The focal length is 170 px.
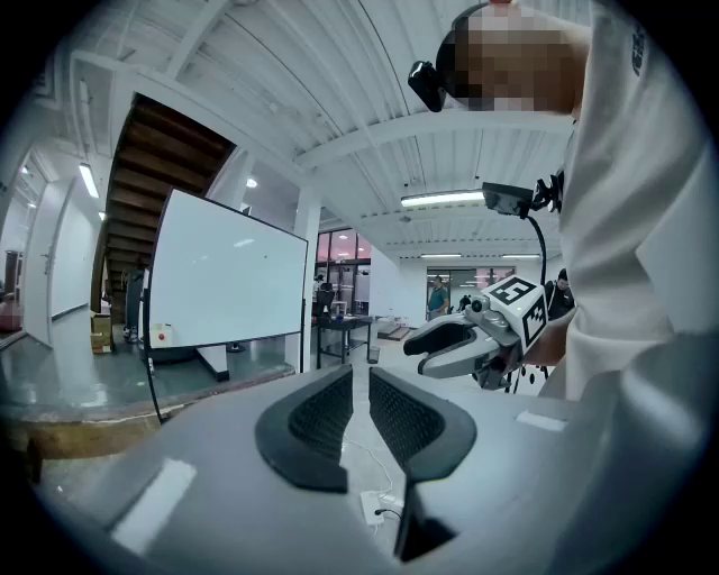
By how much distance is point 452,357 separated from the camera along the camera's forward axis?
173mm

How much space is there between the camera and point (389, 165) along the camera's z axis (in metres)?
2.017

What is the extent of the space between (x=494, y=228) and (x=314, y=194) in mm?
4189

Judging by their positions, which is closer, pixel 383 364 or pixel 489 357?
pixel 489 357

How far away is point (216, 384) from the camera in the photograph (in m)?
1.140

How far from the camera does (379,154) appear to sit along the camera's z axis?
155.5cm

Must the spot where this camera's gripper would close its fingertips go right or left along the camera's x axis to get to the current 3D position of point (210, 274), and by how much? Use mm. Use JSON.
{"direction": "left", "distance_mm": 930}

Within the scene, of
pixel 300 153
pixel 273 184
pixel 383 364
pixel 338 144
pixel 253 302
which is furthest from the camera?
pixel 383 364

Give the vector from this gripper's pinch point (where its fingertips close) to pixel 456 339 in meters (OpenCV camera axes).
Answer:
(0.140, 0.030, 0.125)

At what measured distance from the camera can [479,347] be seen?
17.2cm

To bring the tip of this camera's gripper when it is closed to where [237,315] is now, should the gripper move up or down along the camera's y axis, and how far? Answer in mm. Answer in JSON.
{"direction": "down", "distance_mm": 149}

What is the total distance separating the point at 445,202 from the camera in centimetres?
279.6

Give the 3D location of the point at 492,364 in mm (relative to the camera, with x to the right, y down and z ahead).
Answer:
(173, 103, 177)

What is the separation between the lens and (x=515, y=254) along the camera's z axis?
421.4 cm

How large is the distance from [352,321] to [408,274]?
3.446m

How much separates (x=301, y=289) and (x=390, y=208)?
2.514 m

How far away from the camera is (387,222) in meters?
3.522

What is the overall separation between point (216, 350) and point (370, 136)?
99.24 inches

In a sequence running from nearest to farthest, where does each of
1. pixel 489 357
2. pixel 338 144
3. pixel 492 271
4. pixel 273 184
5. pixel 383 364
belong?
1. pixel 489 357
2. pixel 338 144
3. pixel 273 184
4. pixel 383 364
5. pixel 492 271

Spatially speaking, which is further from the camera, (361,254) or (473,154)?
(361,254)

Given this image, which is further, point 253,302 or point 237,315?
point 253,302

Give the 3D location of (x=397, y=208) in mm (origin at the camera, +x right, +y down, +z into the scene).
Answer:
(727, -1530, 3140)

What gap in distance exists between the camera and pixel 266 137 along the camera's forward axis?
133.7 centimetres

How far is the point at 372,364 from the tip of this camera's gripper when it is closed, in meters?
3.149

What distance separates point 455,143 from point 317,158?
1638mm

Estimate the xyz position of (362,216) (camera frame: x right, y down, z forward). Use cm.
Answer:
(4.5, -152.2, 355.2)

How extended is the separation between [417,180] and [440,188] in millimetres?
438
